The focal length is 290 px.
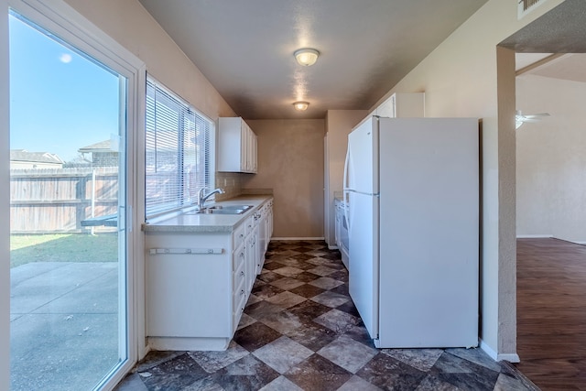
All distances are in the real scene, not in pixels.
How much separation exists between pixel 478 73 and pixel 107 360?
3107mm

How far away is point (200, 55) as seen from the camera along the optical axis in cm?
279

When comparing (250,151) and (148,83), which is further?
(250,151)

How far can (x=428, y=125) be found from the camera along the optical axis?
2.07 metres

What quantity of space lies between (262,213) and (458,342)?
101 inches

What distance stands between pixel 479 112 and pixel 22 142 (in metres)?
2.66

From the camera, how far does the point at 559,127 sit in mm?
5988

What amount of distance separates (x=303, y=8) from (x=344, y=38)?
582 millimetres

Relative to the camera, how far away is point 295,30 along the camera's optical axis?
2.34 m

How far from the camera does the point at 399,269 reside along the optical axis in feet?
6.86

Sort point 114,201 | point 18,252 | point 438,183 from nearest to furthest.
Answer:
point 18,252 → point 114,201 → point 438,183

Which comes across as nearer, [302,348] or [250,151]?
[302,348]

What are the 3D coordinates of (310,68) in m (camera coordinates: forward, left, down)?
(3.15, -0.20, -1.40)

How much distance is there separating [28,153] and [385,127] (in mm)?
2002

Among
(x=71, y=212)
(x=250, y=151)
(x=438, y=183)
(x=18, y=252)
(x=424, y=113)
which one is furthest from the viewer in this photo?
(x=250, y=151)

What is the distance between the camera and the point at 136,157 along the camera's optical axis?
190 cm

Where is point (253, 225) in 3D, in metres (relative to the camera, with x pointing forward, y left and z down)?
(3.07, 0.43, 0.32)

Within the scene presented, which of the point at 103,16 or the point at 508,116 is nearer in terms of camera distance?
the point at 103,16

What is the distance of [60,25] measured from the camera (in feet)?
4.24

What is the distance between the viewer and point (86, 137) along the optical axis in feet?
5.04

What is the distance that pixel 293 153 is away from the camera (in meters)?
5.81

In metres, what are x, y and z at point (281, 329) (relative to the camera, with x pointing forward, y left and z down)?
(2.36, 0.09, 1.10)

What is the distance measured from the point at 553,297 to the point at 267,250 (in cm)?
380
